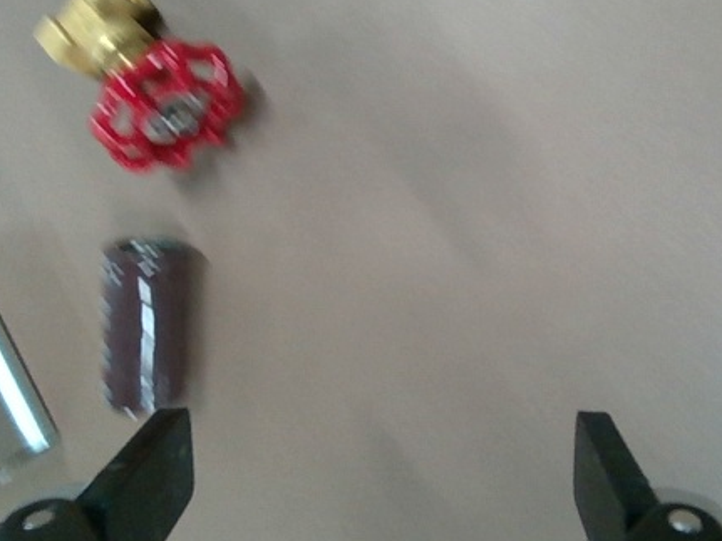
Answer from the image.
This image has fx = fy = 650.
Which side should I shove the red-handled brass valve at (158, 99) from, right or left, so it slides out of the frame across the closer side edge?
Answer:
right
Measuring the gap starting at the gripper and ending at the dark maroon capacitor at (148, 324), which direction would the ruler point, from the camera's view, left or right?
Answer:
left
If a spotlight crossed the photo starting at the left edge, would it light the dark maroon capacitor at (148, 324) before or after lighting the centre?
Answer:
before
To tap the red-handled brass valve at (158, 99) on the edge nearest to the gripper, which edge should the gripper aim for, left or right as seen by the camera?
Answer:
right
